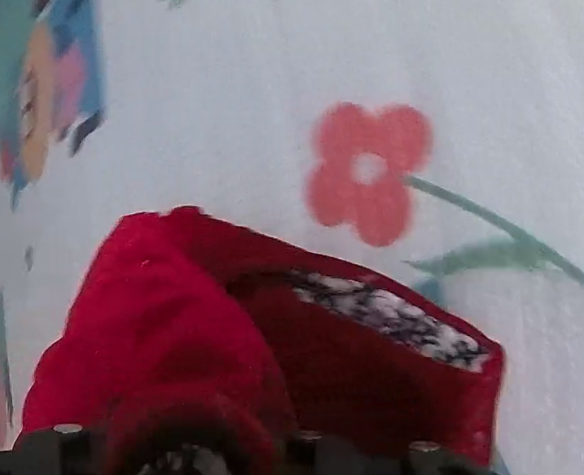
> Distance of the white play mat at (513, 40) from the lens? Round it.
The white play mat at (513, 40) lies at roughly 6 inches from the camera.
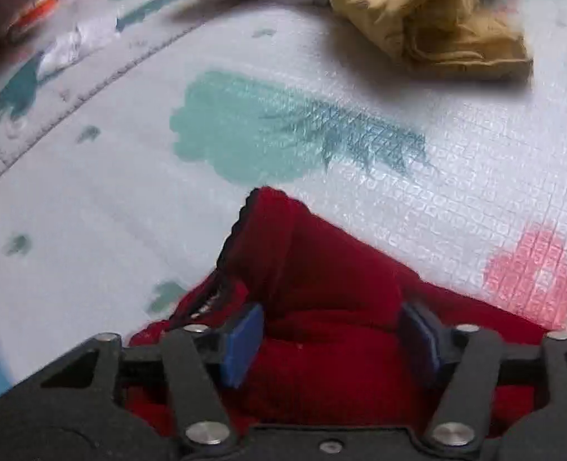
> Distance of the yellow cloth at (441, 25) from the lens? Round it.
The yellow cloth at (441, 25) lies at roughly 10 inches from the camera.
